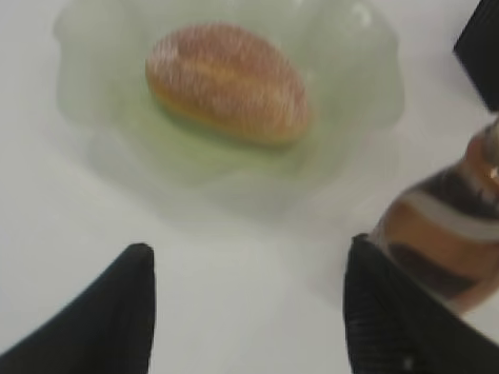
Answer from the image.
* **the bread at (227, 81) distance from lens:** 0.295m.
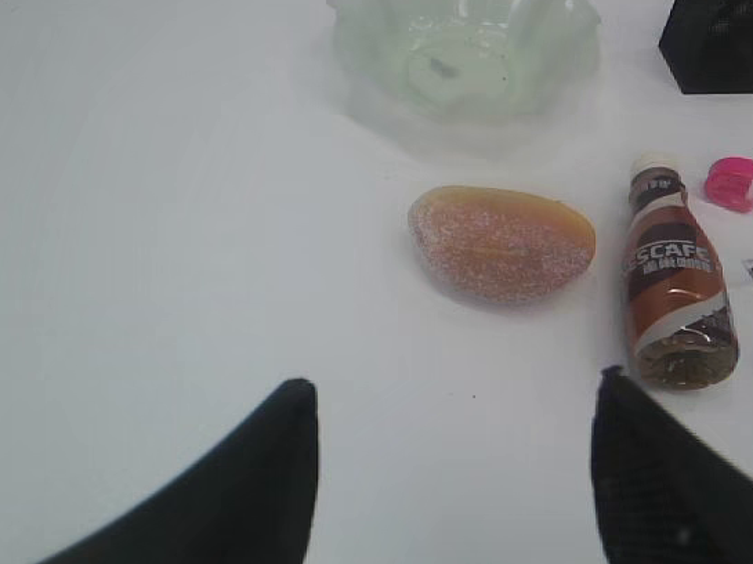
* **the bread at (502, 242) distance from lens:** 0.389m.
